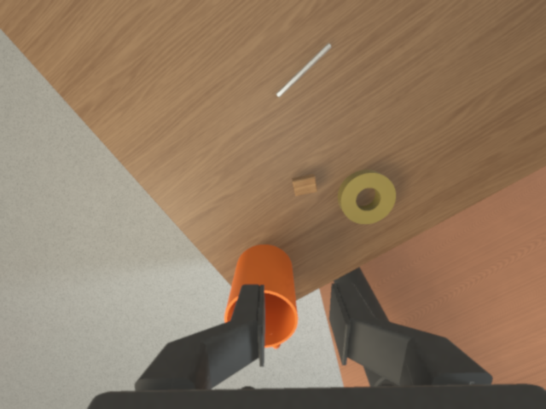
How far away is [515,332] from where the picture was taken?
50.1 centimetres

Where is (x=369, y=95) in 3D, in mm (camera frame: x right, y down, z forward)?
(116, -131, 305)

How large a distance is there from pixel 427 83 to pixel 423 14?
0.07 meters

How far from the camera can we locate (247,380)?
5.157ft

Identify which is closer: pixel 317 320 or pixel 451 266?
pixel 451 266

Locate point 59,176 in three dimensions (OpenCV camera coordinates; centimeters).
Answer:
(-95.2, -12.4, 113.4)

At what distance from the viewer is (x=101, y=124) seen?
318 millimetres

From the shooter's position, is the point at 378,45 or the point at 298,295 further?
the point at 298,295

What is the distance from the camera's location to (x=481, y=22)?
0.915ft

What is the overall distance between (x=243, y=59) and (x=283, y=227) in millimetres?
218

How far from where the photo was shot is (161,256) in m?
1.27

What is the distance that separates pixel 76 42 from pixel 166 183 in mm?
183

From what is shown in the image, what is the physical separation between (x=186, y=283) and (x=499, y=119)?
135.1 cm

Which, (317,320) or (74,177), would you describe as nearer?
(74,177)

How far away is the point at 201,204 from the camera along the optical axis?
0.35 metres

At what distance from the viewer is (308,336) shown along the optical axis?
56.91 inches

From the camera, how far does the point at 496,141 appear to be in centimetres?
32.2
